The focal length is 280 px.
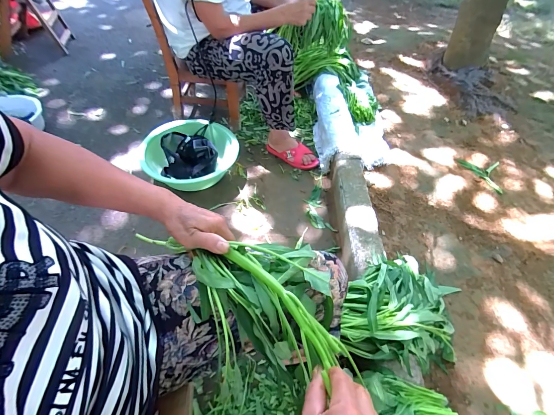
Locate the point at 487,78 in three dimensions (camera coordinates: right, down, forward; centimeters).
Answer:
(109.5, -67.5, 144.0)

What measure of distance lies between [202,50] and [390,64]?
1.16 m

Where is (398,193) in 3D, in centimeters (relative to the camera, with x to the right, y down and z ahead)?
(46.0, -5.5, 106.0)

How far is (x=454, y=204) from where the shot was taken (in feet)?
3.37

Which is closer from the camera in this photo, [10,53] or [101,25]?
[10,53]

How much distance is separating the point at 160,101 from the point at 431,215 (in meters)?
1.32

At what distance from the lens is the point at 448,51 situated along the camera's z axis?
4.678ft

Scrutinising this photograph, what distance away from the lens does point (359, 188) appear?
0.91m

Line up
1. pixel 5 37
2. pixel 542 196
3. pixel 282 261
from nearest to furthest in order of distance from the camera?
pixel 282 261 → pixel 542 196 → pixel 5 37

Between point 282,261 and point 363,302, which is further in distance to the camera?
point 363,302

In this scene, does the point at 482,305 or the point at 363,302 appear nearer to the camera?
the point at 363,302

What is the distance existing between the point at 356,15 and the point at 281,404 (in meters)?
2.57

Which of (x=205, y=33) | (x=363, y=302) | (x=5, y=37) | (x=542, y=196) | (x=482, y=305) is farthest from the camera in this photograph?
(x=5, y=37)

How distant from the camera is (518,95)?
1463 millimetres

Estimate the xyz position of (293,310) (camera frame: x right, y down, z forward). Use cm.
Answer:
(1.9, 11.3, 31.5)

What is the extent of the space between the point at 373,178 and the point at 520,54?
1.53 meters

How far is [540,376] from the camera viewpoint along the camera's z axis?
70.2cm

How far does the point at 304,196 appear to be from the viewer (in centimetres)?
104.7

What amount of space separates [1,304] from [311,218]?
33.84 inches

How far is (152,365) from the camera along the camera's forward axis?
33.1 cm

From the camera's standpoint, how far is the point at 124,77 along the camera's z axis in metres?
1.50

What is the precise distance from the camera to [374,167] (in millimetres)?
1108

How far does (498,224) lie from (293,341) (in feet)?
3.27
